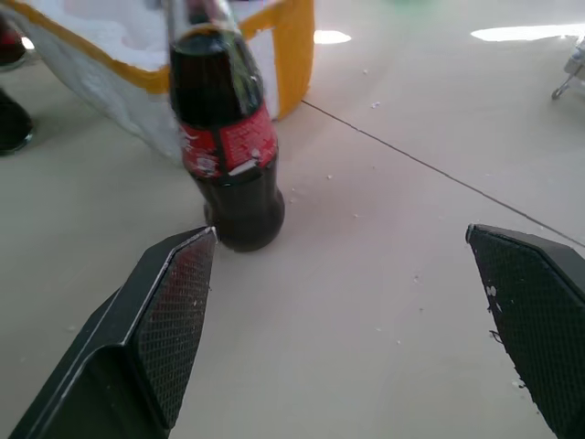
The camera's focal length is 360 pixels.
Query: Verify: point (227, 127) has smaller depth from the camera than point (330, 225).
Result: Yep
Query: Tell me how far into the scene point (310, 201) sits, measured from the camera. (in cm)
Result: Point (310, 201) sits about 29.6 cm away.
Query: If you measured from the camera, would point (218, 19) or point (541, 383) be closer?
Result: It looks like point (541, 383) is nearer.
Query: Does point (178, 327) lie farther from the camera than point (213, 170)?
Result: Nope
